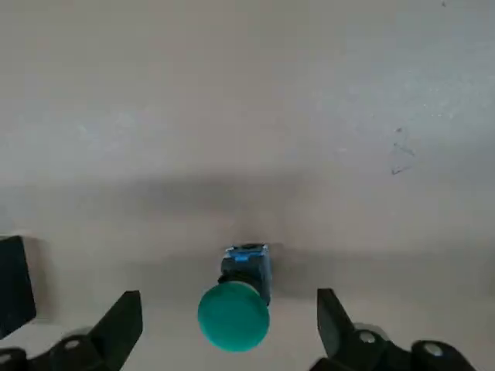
(1) After the wrist spins the camera half a turn around its viewing axis, where would the black open-sided block at (x=18, y=308) be relative to the green button at (x=233, y=312): right or left?
Solution: right
(2) If you trim the photo inward from its left edge, which gets cut off first, the black open-sided block at (x=18, y=308) or the green button at (x=233, y=312)?
Solution: the black open-sided block
(3) In a depth image where larger numbers mean farther from the camera, which would have the smaller value, the black open-sided block at (x=18, y=308) or the green button at (x=233, y=312)?
Solution: the green button
